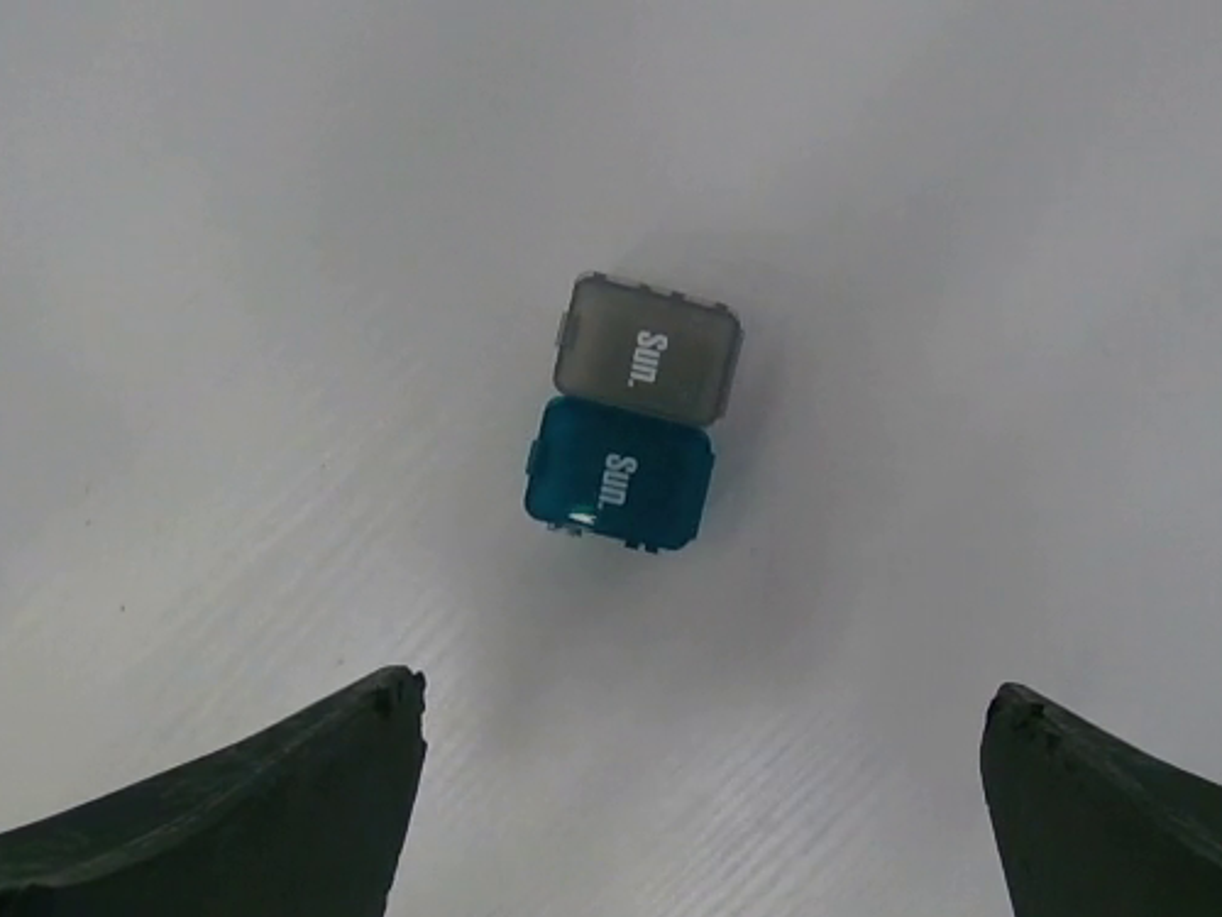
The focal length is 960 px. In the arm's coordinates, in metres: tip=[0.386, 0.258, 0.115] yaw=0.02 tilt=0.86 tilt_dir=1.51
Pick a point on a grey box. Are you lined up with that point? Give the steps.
Grey box: at (643, 348)
Spot straight below the gripper: (669, 649)
Error right in the picture ≈ -0.008 m
Error up in the picture ≈ 0.069 m
Picture right, in the arm's axes = (cos(yaw), sin(yaw)) = (cos(0.02), sin(0.02)) = (1.000, 0.020)
Picture up, in the arm's axes = (-sin(yaw), cos(yaw)) = (-0.020, 1.000)
Move = error right * picture right + error up * picture up = -0.008 * (1.000, 0.020) + 0.069 * (-0.020, 1.000) = (-0.009, 0.069) m
Target = tip + move = (0.386, 0.258) + (-0.009, 0.069) = (0.377, 0.327) m
Length of the move = sqrt((-0.009)^2 + 0.069^2) = 0.070 m
Lined up (within 0.02 m)? 0.070 >= 0.02, so no
